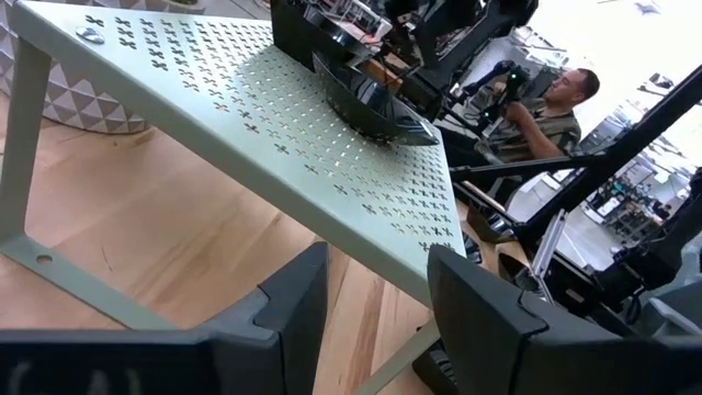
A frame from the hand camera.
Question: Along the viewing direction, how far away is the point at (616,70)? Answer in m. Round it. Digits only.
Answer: 3.84

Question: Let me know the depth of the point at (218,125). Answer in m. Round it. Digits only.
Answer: 0.14

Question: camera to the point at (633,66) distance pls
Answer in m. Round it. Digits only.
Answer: 3.78

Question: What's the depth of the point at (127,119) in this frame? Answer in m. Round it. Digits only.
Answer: 0.32

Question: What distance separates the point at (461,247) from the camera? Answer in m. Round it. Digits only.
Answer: 0.20

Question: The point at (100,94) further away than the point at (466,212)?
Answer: no

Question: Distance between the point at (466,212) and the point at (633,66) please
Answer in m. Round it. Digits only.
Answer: 4.29

